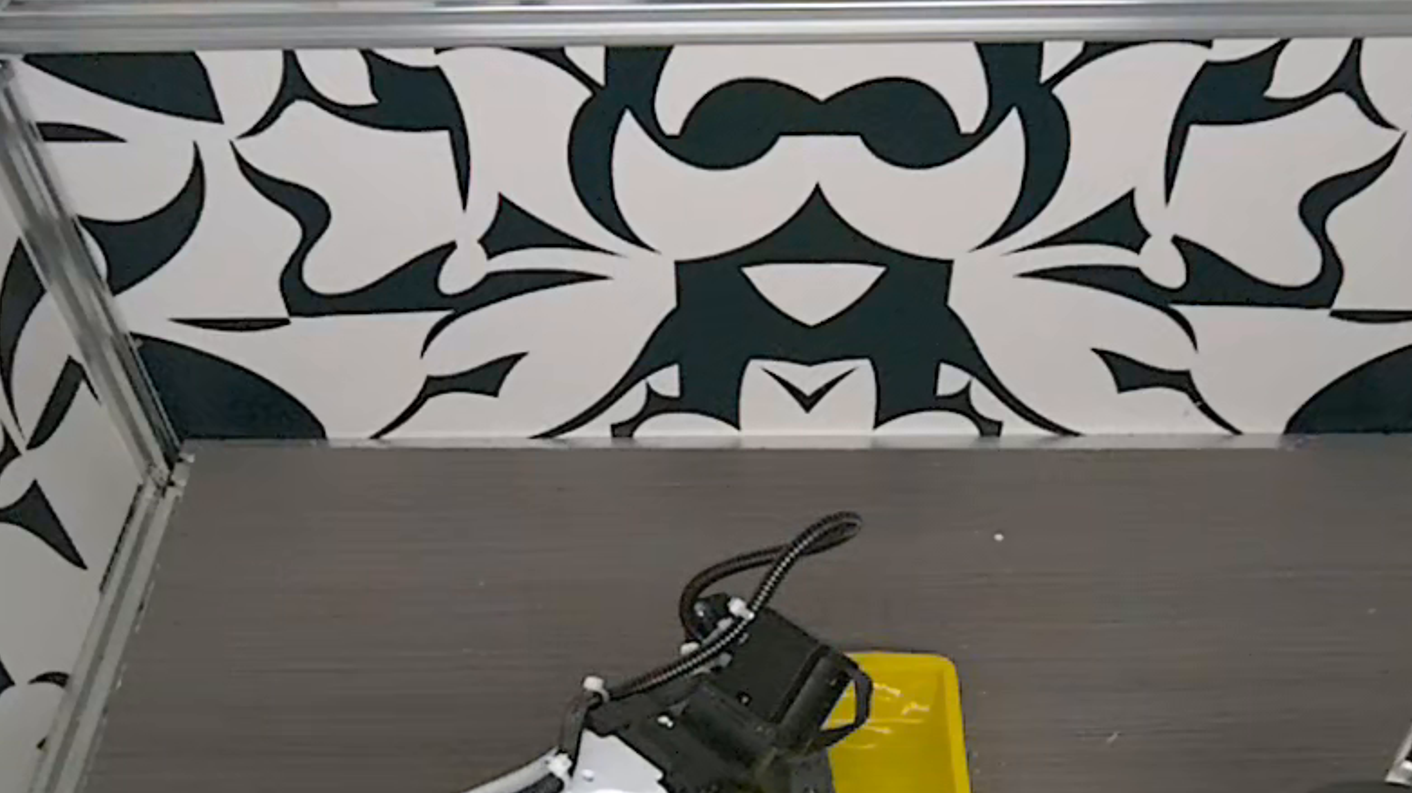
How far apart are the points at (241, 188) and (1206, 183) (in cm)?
76.1
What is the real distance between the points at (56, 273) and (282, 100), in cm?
25.2
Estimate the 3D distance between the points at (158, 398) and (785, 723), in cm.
79.9
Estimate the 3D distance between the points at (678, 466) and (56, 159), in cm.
55.5
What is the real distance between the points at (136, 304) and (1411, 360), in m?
1.108
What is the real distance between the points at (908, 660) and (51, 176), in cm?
75.5
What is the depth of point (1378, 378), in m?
1.226
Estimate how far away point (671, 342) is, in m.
1.189
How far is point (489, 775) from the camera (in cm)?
58.9
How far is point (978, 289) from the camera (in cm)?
116.0
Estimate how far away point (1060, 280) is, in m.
1.159
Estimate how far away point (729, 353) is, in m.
1.209
